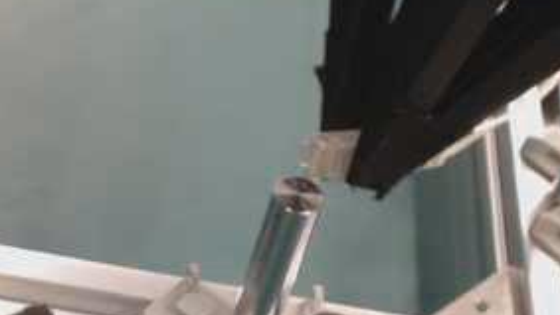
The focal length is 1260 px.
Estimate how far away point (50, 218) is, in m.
0.386
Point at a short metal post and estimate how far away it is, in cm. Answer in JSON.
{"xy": [295, 203], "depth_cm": 29.2}
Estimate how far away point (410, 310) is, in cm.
38.4
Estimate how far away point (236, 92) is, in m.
0.438
